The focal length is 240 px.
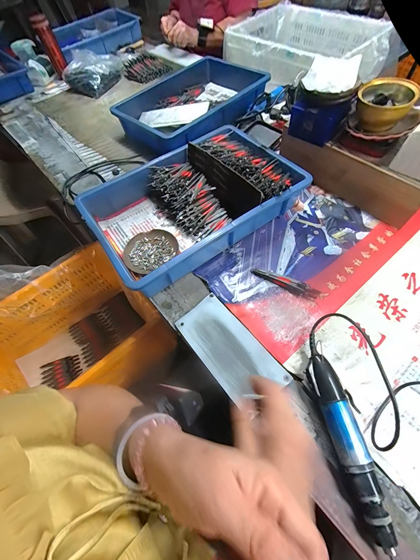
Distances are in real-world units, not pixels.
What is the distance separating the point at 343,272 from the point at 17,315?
86.1 cm

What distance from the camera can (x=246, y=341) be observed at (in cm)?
41.3

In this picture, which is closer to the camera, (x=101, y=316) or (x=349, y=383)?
(x=349, y=383)

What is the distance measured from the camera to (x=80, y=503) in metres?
0.195

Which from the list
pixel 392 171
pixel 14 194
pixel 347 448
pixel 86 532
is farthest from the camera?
pixel 14 194

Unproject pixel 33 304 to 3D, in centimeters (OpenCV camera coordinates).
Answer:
(-52.7, 7.3, 71.9)

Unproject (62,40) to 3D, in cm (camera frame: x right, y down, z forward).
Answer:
(-73.4, -119.4, 120.0)

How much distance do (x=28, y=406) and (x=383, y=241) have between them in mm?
648

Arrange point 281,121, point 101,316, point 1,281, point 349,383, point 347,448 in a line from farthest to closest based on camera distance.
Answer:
point 101,316 > point 281,121 > point 1,281 > point 349,383 > point 347,448

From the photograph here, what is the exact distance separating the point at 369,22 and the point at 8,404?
4.896 feet

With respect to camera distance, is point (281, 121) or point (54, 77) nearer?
point (281, 121)

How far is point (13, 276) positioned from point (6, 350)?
32.3 cm

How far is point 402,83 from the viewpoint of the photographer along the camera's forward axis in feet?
1.480

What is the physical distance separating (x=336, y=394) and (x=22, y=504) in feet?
1.151

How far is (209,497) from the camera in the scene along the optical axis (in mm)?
151

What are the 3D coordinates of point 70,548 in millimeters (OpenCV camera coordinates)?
(-99, 191, 171)

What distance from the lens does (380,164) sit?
19.14 inches

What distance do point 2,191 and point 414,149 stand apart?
4.972 feet

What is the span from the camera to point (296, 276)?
48.0cm

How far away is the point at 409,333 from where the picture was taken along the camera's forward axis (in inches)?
16.13

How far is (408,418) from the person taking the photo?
13.68 inches

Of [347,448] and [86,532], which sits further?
[347,448]

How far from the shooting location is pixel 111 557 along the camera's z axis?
0.191 meters
